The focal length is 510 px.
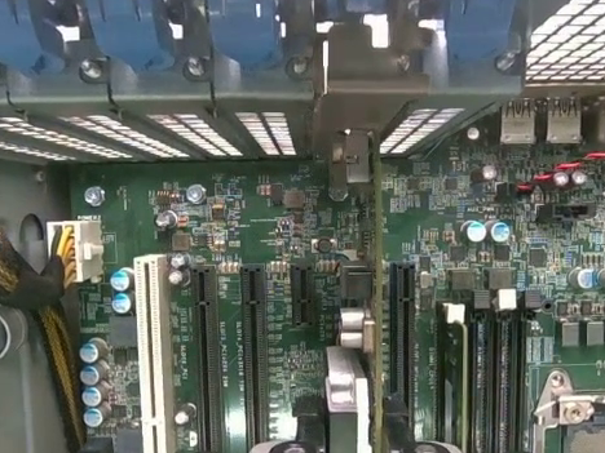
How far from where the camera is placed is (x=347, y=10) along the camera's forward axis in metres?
0.10

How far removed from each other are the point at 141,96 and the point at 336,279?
126 millimetres

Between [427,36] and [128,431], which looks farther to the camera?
[128,431]

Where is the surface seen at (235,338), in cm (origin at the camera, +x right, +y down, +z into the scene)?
(-2.8, 4.7, 21.3)

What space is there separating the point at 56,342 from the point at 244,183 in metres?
0.10

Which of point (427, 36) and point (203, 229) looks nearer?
point (427, 36)

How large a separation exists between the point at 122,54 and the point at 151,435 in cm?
16.1

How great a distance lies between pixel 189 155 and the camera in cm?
19.6

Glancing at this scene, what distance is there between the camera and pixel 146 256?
0.21 metres

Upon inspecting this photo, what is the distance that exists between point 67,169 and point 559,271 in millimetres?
209

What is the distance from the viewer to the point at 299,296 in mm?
209

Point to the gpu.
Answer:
(349, 367)

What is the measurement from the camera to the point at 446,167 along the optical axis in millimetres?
210

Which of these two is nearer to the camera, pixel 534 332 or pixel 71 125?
pixel 71 125

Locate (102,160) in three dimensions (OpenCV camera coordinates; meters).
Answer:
(-0.079, -0.026, 0.205)

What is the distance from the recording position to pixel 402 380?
0.683 feet

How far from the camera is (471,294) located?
204 mm

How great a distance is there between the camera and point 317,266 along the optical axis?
0.694ft
